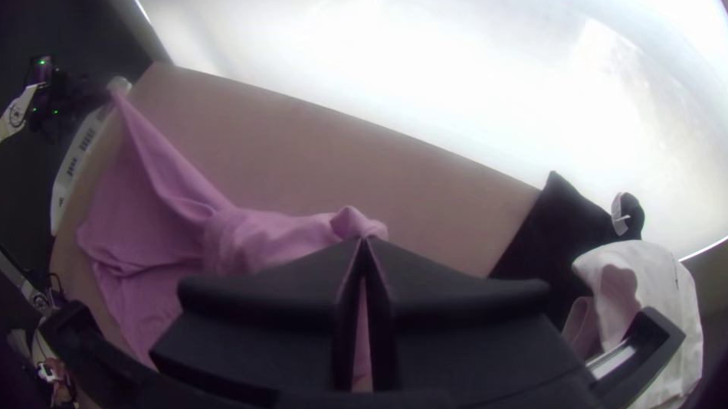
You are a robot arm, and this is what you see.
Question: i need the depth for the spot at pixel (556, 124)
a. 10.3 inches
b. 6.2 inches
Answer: a. 10.3 inches

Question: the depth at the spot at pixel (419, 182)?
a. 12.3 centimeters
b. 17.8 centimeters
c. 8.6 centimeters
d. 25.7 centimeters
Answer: d. 25.7 centimeters

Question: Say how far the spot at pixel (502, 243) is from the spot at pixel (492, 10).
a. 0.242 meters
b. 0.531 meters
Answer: a. 0.242 meters

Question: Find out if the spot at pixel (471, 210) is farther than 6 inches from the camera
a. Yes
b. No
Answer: a. Yes

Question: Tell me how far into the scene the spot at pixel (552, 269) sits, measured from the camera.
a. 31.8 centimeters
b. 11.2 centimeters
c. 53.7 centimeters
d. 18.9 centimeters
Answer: d. 18.9 centimeters

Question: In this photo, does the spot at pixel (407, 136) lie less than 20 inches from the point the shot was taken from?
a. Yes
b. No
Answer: a. Yes

